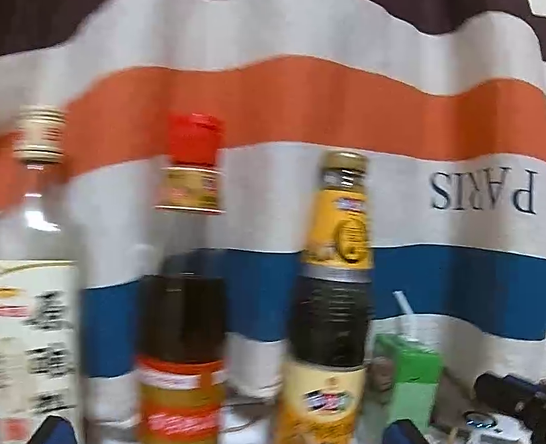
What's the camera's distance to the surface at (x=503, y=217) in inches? I'd say 11.1 in.
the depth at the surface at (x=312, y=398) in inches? About 10.2 in from the camera.
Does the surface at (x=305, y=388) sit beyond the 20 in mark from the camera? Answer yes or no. no
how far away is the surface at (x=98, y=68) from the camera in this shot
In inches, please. The camera is 9.8 in from the surface at (x=98, y=68).
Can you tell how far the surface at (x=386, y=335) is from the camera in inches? The surface at (x=386, y=335) sits about 13.6 in away.
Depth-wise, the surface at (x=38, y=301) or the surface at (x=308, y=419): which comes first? The closer one is the surface at (x=38, y=301).
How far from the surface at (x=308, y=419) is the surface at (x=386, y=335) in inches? Somewhere around 4.8 in.
